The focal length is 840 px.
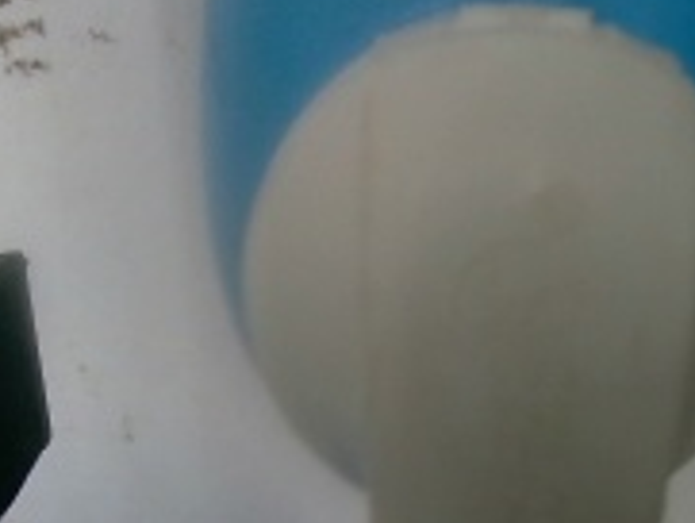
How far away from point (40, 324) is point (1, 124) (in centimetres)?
7.2

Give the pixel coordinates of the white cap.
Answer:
(512, 313)

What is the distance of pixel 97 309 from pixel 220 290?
4.4 centimetres

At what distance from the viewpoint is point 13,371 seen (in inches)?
3.52

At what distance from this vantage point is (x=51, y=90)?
27.1 cm

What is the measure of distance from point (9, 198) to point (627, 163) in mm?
250

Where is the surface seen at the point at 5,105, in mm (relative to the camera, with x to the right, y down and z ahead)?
(-111, -51, 274)

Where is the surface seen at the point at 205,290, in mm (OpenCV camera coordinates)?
(-49, 10, 291)

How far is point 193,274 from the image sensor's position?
0.289m

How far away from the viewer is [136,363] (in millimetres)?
303

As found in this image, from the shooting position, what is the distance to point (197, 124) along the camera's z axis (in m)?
0.271

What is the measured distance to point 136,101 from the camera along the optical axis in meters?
0.270

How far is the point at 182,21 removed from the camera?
0.854 ft

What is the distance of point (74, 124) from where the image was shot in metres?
0.274
